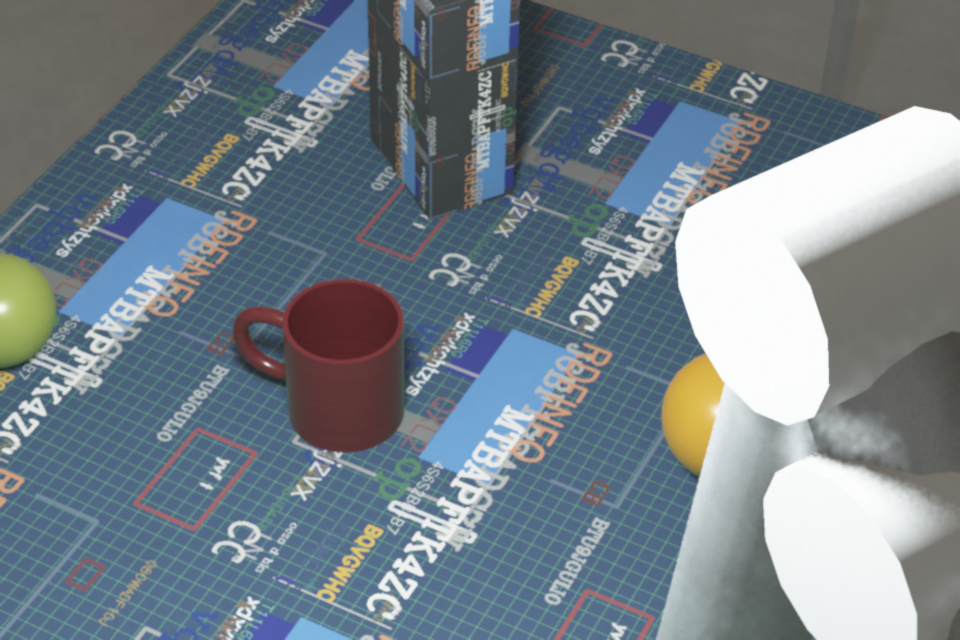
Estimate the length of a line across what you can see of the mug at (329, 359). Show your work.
Physical size ≈ 10.1 cm
Edge pixels: (304, 289), (362, 450)
Apparent size = √((362 − 304)² + (450 − 289)²) = 171 px
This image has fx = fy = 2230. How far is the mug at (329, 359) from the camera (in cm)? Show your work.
Distance from the camera = focal length × physical size ÷ apparent size = 2230 × 10.1 ÷ 171 = 131.7 cm
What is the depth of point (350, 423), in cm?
130.0
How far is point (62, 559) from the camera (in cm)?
125.6
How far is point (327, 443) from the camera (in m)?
1.314
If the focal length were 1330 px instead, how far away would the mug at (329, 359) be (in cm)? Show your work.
Distance from the camera = focal length × physical size ÷ apparent size = 1330 × 10.1 ÷ 171 = 78.6 cm
